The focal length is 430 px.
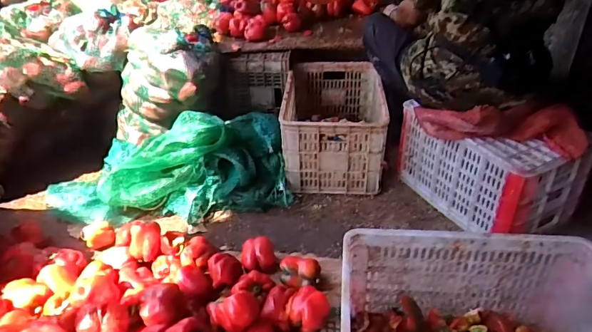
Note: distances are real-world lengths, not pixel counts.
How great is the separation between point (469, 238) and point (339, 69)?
1029 millimetres

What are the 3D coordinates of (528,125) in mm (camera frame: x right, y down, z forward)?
(644, -111, 1188)

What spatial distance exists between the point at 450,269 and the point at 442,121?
1.558 ft

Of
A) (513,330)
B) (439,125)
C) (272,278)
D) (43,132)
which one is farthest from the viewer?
(43,132)

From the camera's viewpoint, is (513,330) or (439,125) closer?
(513,330)

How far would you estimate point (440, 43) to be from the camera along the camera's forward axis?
1240 mm

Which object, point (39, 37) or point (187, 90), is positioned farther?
point (39, 37)

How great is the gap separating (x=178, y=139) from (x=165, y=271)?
46.1cm

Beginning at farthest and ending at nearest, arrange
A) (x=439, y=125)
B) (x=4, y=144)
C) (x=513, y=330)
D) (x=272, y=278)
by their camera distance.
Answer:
(x=4, y=144)
(x=439, y=125)
(x=272, y=278)
(x=513, y=330)

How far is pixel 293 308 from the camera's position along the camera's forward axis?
3.366 feet

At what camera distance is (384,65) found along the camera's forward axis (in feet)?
5.07

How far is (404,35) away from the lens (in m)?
1.44

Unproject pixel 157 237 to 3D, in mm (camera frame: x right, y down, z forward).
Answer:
(-381, 197, 1180)

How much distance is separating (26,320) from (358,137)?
97.7cm

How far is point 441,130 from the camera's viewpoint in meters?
1.28

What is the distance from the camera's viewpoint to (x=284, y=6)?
1.88 meters

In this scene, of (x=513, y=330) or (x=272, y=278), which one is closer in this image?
(x=513, y=330)

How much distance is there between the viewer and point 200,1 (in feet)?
6.50

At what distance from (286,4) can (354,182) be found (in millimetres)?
903

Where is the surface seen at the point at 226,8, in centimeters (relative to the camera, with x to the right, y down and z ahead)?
(-32.4, -73.3, 200.3)

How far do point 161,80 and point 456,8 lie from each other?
39.09 inches

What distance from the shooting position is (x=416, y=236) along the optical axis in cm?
90.9

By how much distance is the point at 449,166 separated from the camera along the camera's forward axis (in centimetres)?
131.2
